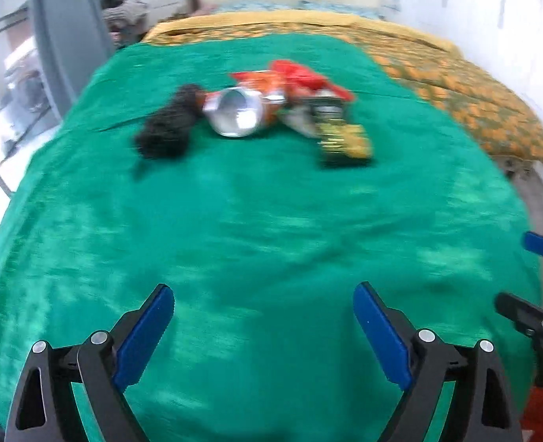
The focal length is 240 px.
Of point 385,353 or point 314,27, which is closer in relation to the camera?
point 385,353

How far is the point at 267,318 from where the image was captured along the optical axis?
0.12 metres

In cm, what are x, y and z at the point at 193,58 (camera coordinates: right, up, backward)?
(-16.6, 35.5, -42.2)

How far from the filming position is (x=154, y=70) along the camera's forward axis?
1.315 feet

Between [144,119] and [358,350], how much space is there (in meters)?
0.32

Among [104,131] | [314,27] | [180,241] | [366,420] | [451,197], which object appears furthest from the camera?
[314,27]

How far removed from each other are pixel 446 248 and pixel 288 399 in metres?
0.15

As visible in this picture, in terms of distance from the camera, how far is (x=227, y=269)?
0.14 metres

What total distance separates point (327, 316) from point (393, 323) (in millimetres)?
49

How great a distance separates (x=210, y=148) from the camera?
214mm

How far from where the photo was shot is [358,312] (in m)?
0.11

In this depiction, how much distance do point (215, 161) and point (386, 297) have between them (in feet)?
0.55

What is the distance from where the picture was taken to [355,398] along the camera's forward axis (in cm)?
9.2

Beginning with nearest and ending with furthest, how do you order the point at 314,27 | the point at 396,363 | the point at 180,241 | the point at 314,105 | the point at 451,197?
the point at 396,363 < the point at 180,241 < the point at 451,197 < the point at 314,105 < the point at 314,27

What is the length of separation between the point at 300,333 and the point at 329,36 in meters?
0.76

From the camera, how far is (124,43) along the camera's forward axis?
1332 mm

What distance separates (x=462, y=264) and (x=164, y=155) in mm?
269

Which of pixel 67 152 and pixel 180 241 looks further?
pixel 67 152

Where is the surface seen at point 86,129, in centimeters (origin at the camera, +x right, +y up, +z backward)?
(-27.6, 13.9, -26.5)

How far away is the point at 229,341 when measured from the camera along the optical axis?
0.11 meters

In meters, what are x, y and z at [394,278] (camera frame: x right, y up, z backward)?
(0.076, -0.035, -0.133)

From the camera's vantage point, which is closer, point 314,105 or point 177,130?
point 177,130

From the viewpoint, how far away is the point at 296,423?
0.281 ft
